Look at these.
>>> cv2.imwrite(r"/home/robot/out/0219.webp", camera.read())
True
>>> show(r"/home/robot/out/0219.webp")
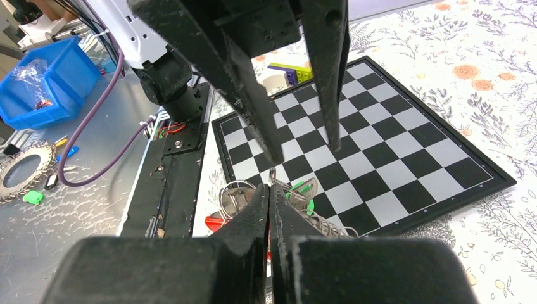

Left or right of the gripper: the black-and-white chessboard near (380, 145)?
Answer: Should be right.
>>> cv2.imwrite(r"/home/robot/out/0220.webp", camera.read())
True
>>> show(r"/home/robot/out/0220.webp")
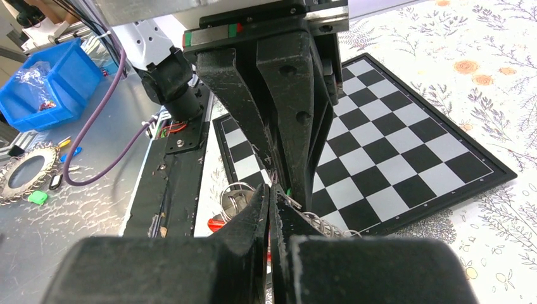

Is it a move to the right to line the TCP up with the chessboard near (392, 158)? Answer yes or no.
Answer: yes
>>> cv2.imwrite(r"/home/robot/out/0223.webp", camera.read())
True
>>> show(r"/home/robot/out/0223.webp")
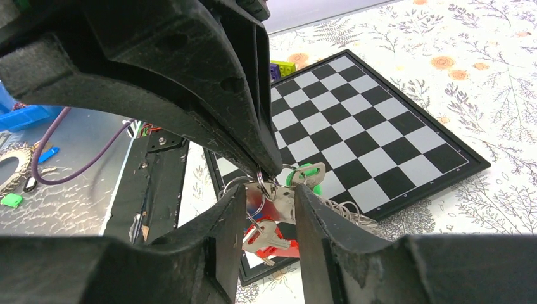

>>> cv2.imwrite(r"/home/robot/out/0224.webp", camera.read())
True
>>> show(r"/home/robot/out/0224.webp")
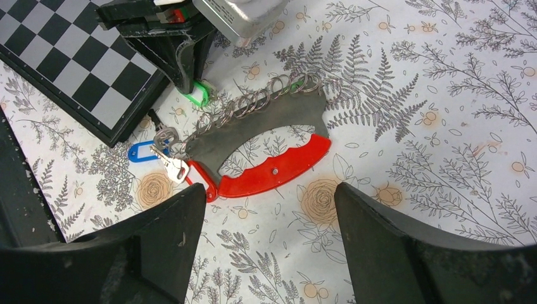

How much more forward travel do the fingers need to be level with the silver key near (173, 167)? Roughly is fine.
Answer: 9 centimeters or so.
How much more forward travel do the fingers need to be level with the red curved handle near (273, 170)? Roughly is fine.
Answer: That'd be 8 centimeters.
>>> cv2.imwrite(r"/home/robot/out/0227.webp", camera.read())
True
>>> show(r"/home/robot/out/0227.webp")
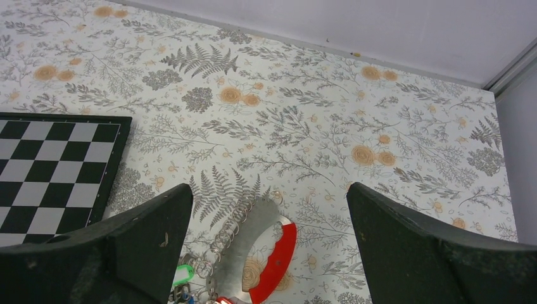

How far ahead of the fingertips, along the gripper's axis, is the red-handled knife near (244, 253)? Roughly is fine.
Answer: Approximately 6 centimeters.
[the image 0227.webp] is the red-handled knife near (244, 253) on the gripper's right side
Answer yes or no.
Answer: no
